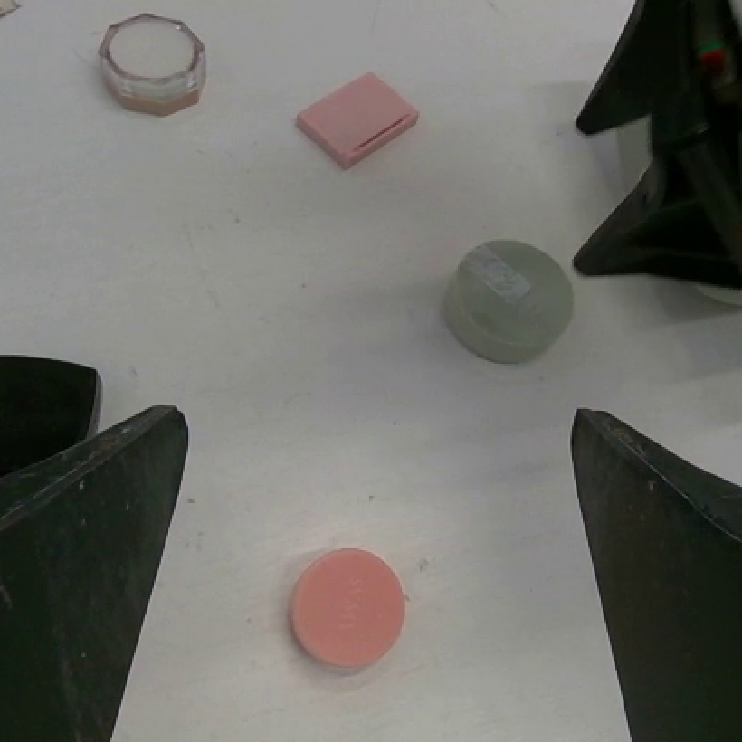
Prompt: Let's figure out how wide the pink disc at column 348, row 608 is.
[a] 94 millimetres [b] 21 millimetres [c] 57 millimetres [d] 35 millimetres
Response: c

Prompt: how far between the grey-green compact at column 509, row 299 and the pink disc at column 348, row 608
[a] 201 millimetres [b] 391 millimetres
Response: a

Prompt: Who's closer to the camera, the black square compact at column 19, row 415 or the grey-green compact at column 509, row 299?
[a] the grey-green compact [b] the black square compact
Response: b

